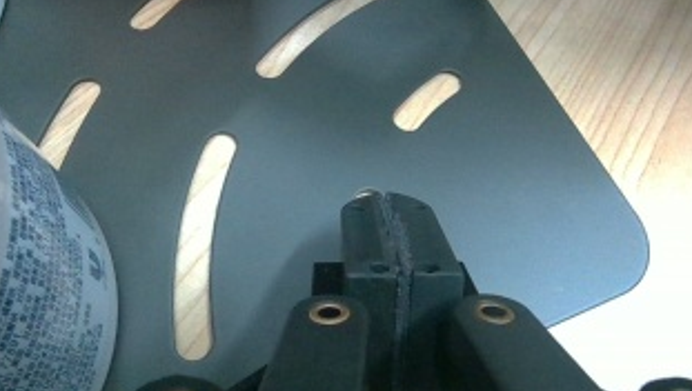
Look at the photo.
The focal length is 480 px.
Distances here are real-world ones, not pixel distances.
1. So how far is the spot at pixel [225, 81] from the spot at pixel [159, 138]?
0.024 m
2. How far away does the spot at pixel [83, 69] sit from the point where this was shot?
0.130 m
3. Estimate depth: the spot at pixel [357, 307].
0.055 m
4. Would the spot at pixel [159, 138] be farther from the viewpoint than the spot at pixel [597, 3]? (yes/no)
no
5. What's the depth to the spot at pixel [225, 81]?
0.132 m
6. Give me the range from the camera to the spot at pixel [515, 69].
0.142 m
